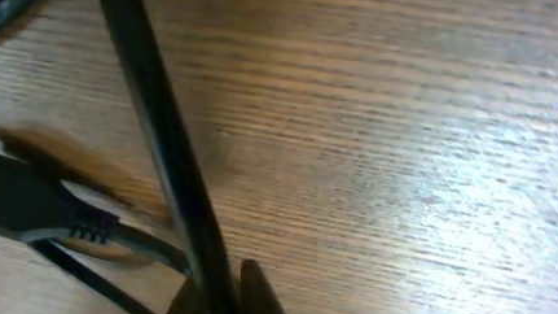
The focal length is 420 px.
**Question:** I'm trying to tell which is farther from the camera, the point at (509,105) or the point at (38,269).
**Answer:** The point at (38,269).

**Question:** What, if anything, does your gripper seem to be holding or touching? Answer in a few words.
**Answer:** Apparently a black cable

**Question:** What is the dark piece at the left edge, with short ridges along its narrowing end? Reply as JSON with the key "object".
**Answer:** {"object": "plug"}

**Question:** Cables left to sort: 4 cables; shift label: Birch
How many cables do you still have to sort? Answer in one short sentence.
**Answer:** I have 4 cables left to sort.

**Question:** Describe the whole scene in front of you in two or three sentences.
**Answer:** A brown wood-grain surface fills most of the view, with bright glare towards the right. A thick black cable runs from the upper left down to the bottom centre, and a black plug with a ridged strain relief lies at the left. Dark pointed tips, probably my gripper's, show at the bottom edge.

